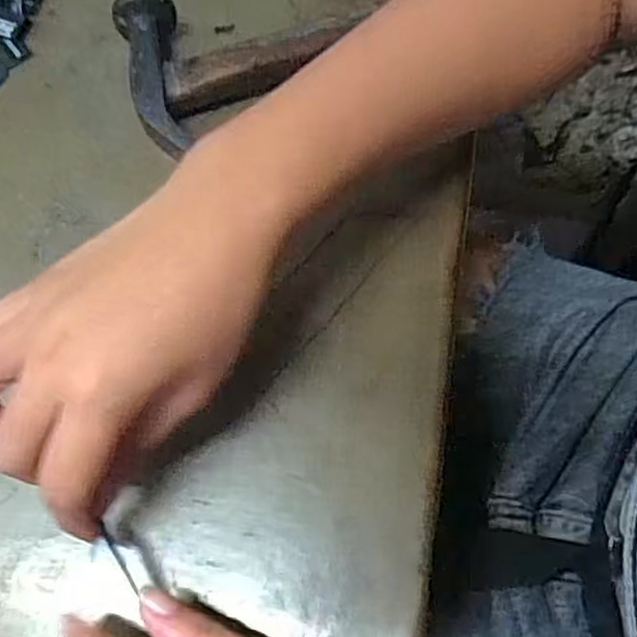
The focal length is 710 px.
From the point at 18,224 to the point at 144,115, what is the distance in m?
0.083

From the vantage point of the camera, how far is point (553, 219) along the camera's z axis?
854 millimetres

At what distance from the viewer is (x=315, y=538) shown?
0.287m

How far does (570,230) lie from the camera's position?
85.6 centimetres

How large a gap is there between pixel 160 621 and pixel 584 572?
0.252m

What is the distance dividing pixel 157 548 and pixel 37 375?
99mm

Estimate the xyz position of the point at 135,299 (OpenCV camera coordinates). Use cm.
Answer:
(-5.9, -0.6, 22.6)

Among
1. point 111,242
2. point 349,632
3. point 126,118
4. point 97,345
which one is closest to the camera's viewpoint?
point 97,345

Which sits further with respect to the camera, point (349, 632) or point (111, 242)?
point (349, 632)

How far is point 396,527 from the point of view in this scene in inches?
11.38

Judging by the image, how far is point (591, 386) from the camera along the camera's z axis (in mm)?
436

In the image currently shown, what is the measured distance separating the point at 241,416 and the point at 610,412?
0.235 m

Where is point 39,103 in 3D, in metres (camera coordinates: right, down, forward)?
(-0.150, -0.115, 0.374)

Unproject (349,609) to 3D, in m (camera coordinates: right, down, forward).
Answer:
(0.011, 0.114, 0.276)

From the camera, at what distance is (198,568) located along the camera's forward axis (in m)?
0.282

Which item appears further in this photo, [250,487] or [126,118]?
[126,118]

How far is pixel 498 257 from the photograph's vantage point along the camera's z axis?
51.6cm

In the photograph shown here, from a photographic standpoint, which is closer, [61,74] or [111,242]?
[111,242]

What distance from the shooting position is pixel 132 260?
0.234 m

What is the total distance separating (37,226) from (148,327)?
0.156 meters

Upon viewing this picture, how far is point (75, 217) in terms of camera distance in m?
0.347

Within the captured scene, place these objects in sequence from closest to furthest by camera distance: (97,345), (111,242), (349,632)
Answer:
(97,345)
(111,242)
(349,632)

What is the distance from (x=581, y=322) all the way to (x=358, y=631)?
0.276 m
